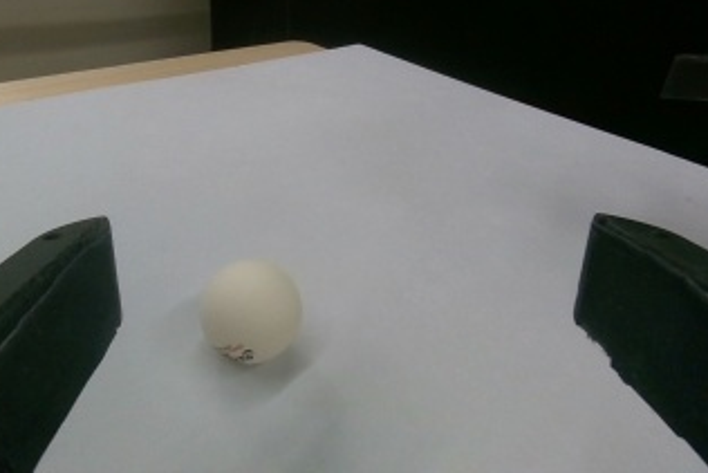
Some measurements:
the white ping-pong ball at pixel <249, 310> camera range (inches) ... 6.9
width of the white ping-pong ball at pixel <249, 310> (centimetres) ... 3.8
